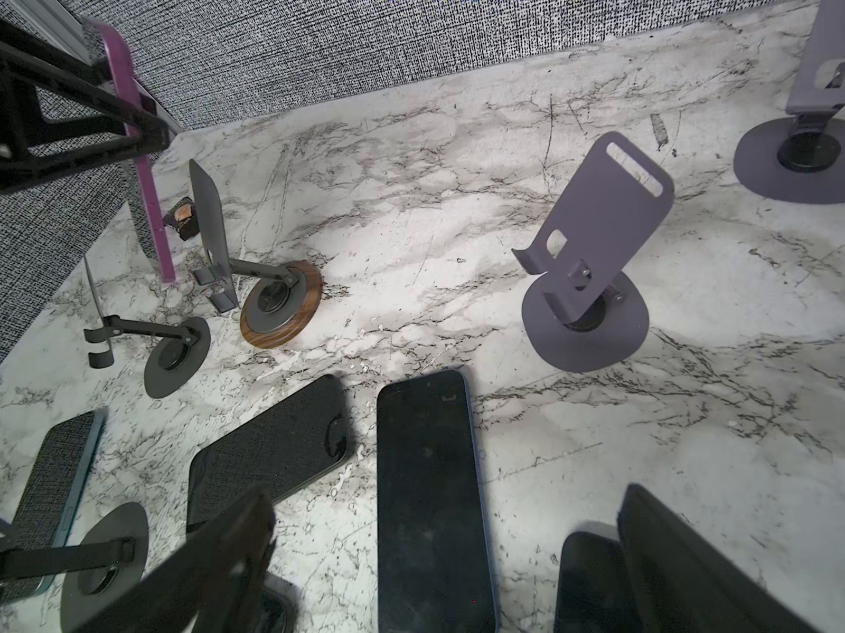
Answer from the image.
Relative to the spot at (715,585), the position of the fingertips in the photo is higher.
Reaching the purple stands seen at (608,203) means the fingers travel 8.2 cm to the right, 5.0 cm up and 12.9 cm forward.
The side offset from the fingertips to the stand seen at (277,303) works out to 18.0 cm to the left.
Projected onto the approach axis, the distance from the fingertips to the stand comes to 26.5 cm.
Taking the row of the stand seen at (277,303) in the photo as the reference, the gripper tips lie below it.
